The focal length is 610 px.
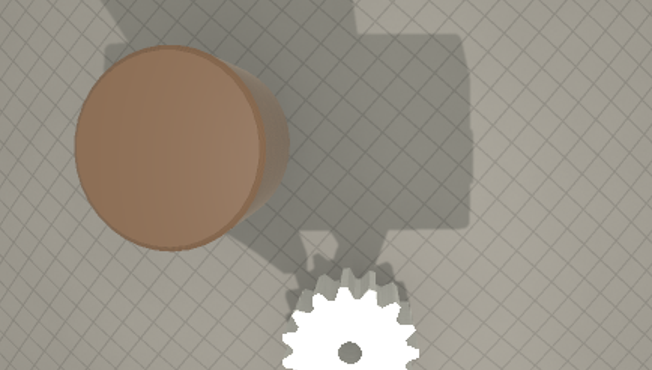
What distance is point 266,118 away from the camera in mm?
153

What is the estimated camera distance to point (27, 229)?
7.89 inches

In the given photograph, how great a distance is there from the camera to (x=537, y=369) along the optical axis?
19.2 centimetres

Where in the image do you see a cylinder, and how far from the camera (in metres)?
(179,146), 0.147 metres

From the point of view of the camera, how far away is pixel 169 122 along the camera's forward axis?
5.77 inches

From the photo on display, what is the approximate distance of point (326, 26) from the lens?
0.19 meters

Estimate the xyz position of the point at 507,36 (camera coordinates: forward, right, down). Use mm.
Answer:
(183, 57, -47)

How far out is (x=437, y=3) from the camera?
18.3 centimetres

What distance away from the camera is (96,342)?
202mm

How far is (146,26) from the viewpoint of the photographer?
0.19m

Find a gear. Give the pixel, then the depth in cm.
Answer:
[358,324], 17.0 cm
